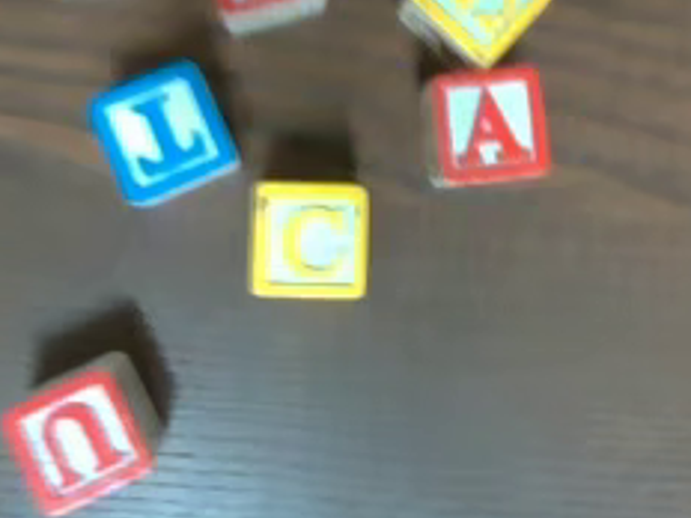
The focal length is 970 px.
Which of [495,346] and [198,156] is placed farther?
[495,346]

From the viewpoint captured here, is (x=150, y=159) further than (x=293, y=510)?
No

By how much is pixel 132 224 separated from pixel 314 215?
0.06m

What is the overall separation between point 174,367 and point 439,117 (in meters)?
0.11

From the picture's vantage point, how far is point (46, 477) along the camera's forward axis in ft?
0.85

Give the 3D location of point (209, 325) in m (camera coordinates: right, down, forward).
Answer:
(-0.039, 0.019, 0.289)

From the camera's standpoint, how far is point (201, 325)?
289 mm

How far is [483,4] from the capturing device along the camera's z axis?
10.19 inches

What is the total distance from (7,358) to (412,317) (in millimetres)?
117

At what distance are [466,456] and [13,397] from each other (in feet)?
0.44

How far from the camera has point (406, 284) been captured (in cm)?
29.2

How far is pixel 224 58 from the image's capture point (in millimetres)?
285

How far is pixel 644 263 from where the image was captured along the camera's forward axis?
0.30m

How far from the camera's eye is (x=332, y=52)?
0.29 meters

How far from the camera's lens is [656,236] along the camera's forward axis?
11.64 inches

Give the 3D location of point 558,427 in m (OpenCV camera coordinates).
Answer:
(0.065, 0.051, 0.297)

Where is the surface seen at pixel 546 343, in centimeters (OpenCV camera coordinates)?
(6.2, 2.6, 29.5)

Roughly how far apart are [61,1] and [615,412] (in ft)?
0.68

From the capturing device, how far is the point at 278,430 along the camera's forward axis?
29.2 centimetres

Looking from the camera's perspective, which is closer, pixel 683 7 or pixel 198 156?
pixel 198 156

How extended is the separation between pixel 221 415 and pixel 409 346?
0.192 feet
